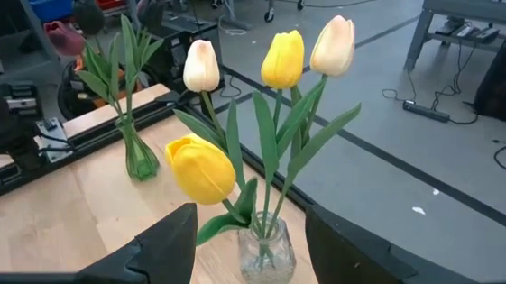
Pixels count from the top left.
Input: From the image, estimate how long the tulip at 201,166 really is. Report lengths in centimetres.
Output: 4.3 cm
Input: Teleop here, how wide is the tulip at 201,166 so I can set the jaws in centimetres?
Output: 2.9 cm
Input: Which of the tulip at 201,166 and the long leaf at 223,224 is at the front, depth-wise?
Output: the tulip
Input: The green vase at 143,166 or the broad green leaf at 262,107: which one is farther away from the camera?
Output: the green vase
